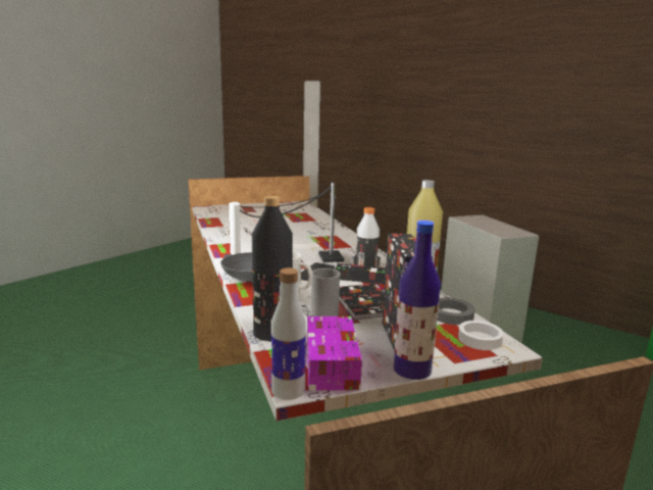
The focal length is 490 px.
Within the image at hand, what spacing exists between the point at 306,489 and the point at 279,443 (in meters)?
1.503

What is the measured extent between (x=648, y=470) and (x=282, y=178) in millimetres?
2016

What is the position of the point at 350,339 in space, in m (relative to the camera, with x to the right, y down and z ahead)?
(0.047, 0.184, 0.946)

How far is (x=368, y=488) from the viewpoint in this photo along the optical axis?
666mm

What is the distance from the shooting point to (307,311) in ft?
3.978

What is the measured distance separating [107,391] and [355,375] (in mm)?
1921

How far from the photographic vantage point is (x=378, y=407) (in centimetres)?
230.1

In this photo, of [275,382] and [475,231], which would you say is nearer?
[275,382]

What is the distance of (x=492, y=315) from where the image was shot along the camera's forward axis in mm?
2739

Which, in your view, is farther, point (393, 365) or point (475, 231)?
point (475, 231)

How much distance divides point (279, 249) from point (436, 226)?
46.8 centimetres

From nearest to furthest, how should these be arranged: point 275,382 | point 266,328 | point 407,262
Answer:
point 275,382
point 407,262
point 266,328

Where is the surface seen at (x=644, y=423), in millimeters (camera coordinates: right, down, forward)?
(1468, 822, 2243)

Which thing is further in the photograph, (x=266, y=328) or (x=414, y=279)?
(x=266, y=328)

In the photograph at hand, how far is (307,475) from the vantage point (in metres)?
0.633

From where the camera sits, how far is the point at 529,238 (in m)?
2.669

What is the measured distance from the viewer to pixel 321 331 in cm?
97.6

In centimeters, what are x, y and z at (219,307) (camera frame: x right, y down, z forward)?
(-55.2, 32.5, 251.5)

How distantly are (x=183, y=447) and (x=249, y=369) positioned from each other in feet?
2.104

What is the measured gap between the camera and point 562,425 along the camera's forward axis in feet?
2.520

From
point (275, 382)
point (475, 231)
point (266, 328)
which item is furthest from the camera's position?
point (475, 231)

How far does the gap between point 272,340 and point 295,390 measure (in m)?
0.100

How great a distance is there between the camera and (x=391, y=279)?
106.1 centimetres
